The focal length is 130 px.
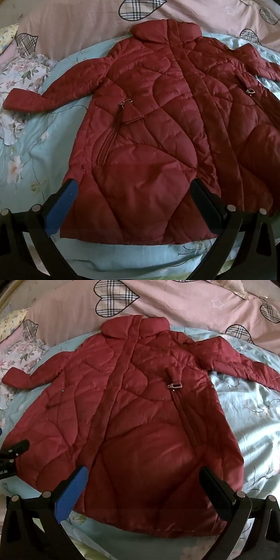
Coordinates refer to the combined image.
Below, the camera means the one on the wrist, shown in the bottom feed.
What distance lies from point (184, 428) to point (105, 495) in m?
0.158

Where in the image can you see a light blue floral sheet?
(269, 426)

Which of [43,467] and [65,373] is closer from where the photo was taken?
[43,467]

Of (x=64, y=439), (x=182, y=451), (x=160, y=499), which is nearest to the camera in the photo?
(x=160, y=499)

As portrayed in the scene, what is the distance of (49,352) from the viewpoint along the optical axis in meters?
0.541

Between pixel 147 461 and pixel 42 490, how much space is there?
0.576 ft

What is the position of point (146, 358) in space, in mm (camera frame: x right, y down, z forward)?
(16, -155, 313)

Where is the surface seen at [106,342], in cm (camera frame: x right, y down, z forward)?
(-11.8, -27.3, 40.0)

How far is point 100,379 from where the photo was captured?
29.3cm

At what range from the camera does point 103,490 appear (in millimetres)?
159

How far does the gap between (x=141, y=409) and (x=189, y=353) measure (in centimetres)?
20.7

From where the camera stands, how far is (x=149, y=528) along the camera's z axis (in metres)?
0.113

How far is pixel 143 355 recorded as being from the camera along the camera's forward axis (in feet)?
1.078

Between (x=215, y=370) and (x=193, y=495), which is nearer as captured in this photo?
(x=193, y=495)

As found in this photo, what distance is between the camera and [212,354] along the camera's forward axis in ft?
0.919

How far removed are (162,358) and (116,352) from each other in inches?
5.77

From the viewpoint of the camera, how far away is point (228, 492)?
62 mm

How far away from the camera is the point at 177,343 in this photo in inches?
13.30
